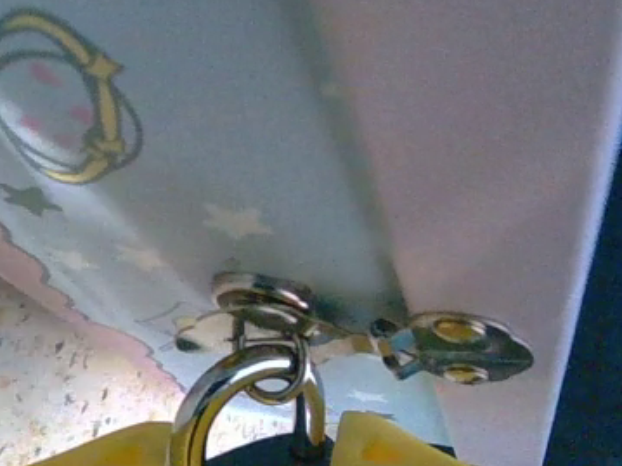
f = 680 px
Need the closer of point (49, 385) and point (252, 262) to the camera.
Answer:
point (252, 262)
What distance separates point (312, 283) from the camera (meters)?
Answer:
0.082 metres
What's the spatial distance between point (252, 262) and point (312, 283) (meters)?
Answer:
0.008 metres
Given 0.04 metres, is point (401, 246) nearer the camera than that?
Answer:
no
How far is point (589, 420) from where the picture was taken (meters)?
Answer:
0.623 metres
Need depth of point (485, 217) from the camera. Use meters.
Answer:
0.063 metres
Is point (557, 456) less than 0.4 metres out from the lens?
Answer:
no
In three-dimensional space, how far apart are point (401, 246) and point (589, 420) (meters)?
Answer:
0.621 metres
